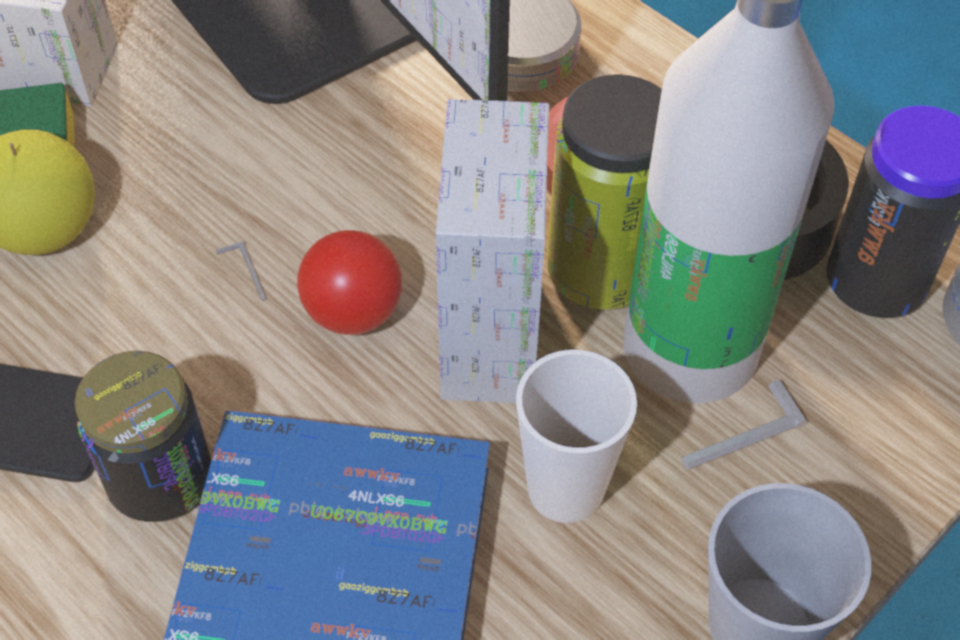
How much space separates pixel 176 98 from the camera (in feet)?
3.485

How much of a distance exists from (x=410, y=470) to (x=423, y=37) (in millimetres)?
289

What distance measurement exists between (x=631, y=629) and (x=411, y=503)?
0.145 m

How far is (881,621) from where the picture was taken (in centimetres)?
166.8

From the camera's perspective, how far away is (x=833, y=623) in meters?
0.739

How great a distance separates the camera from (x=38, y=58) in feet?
3.355

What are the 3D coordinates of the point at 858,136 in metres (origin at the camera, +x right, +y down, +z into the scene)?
(0.538, -0.261, 2.080)

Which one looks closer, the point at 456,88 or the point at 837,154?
the point at 837,154

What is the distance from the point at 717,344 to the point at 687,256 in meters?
0.083

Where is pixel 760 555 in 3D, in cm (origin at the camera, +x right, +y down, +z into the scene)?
(15.9, 13.4, 83.0)

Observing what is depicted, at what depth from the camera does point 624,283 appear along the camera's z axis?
0.931 metres

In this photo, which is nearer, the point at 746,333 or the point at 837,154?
the point at 746,333

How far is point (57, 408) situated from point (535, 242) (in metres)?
0.331

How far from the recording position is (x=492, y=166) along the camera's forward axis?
31.67 inches

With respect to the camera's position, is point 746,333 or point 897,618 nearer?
point 746,333

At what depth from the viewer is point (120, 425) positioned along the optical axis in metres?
0.795

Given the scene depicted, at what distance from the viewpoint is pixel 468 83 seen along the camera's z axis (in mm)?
926
